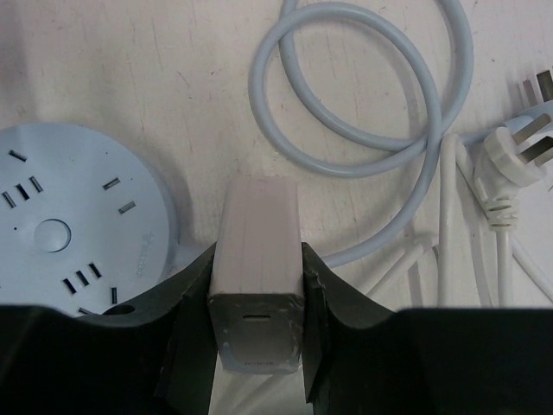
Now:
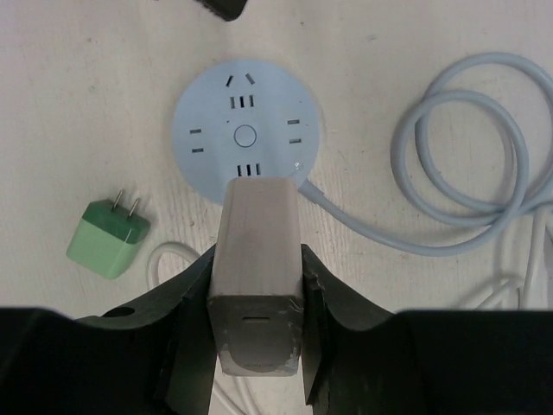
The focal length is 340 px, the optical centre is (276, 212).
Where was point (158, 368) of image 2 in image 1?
on the gripper
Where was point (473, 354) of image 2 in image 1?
on the gripper
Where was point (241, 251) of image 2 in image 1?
moved
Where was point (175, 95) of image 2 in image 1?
out of view
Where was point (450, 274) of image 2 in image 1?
[348, 238]
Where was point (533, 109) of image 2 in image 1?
[424, 21]
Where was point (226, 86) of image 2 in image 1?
out of view
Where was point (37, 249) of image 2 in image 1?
out of view
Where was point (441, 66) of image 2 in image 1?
out of view
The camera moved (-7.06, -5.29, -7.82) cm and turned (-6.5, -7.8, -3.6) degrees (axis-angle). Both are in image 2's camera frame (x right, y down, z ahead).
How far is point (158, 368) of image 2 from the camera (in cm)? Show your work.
In image 1: it moves with the camera, so can't triangulate
Depth by eye ≈ 6.2 cm
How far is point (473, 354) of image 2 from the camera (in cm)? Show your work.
In image 1: it moves with the camera, so can't triangulate
Depth by eye ≈ 3.1 cm
